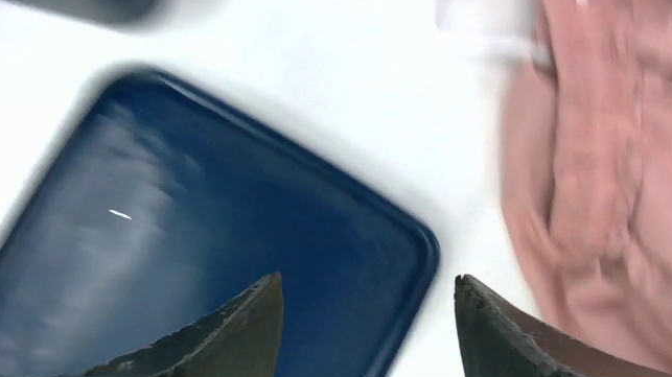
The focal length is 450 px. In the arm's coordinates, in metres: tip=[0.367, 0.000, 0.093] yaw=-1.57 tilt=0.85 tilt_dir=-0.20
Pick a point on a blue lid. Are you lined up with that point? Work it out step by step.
Blue lid: pixel (184, 204)
Where the gripper would land, going straight down: (330, 254)
Offset right in the picture: about -0.071 m
Offset up in the picture: about 0.026 m
Picture right, in the arm's axes = (cos(yaw), sin(yaw)) = (cos(-1.57), sin(-1.57)) = (0.001, -1.000)
Picture up, in the arm's axes = (-sin(yaw), cos(yaw)) = (1.000, 0.001)
Move = offset right * picture right + offset up * picture up = -0.071 * (0.001, -1.000) + 0.026 * (1.000, 0.001) = (0.026, 0.071) m
New position = tip + move = (0.367, 0.000) + (0.026, 0.071) = (0.393, 0.071) m
Distance to move = sqrt(0.026^2 + 0.071^2) = 0.076 m
Lined up (within 0.02 m)? 0.076 >= 0.02, so no
